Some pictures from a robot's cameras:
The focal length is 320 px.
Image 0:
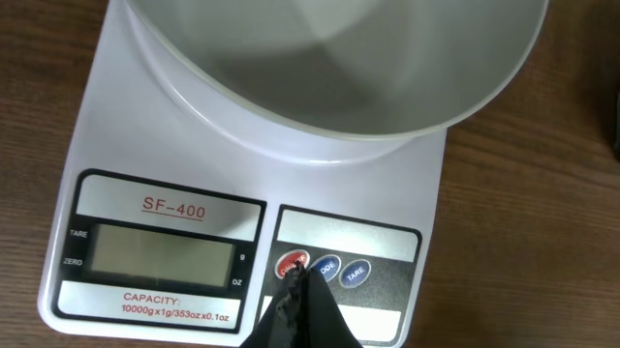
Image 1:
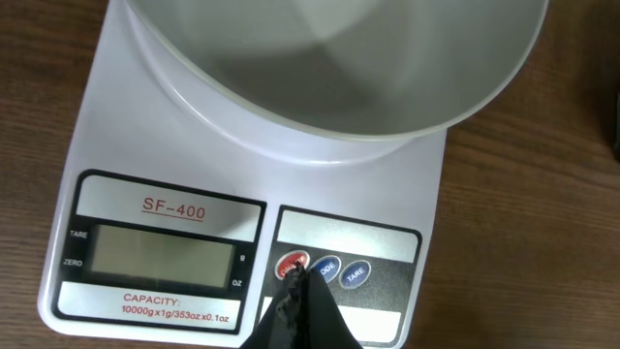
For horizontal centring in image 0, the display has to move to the right.
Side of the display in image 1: left.
